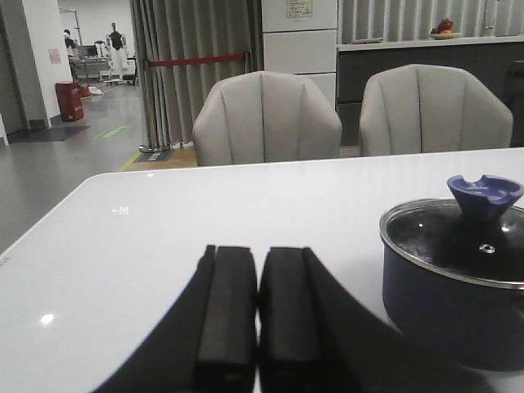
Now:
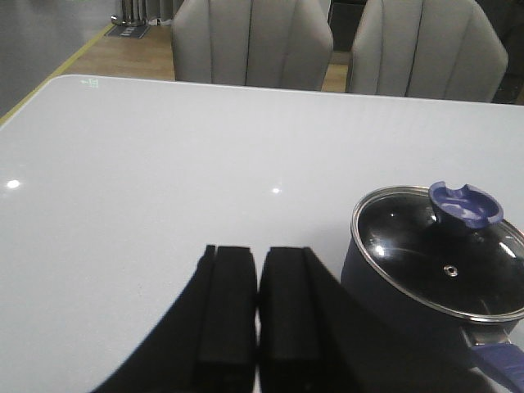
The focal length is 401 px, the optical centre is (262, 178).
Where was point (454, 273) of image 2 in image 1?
[491, 250]
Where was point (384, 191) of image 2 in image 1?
[409, 205]
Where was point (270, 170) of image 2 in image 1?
[295, 221]
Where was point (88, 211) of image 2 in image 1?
[122, 271]
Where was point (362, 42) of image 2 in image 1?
[368, 119]
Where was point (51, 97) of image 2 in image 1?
[87, 190]
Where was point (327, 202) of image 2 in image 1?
[356, 240]
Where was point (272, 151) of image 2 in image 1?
[295, 207]
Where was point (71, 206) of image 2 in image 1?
[107, 268]
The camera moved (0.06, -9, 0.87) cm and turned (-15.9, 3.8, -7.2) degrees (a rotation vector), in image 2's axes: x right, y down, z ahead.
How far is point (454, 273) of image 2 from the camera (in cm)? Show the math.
Match in image 1: (491, 250)
Lens distortion: small
Without the rotation = (491, 250) rotated by (15.9, -3.8, 7.2) degrees = (450, 163)
Disparity in y = 163 - 273 = -110 px
Pixels from centre = 163 - 178 = -15 px
Depth = (focal length * move down - pixels from centre * move ahead) / disparity = (401 * (-9) - (-15) * 0.87) / (-110) = (-3609 - (-13.05)) / (-110) = -3595.95 / (-110) = 32.7 cm
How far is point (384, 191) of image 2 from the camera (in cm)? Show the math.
Match in image 1: (409, 205)
Lens distortion: small
Without the rotation = (409, 205) rotated by (15.9, -3.8, 7.2) degrees = (384, 110)
Disparity in y = 110 - 191 = -81 px
Pixels from centre = 110 - 178 = -68 px
Depth = (focal length * move down - pixels from centre * move ahead) / disparity = (401 * (-9) - (-68) * 0.87) / (-81) = (-3609 - (-59.16)) / (-81) = -3549.84 / (-81) = 43.8 cm
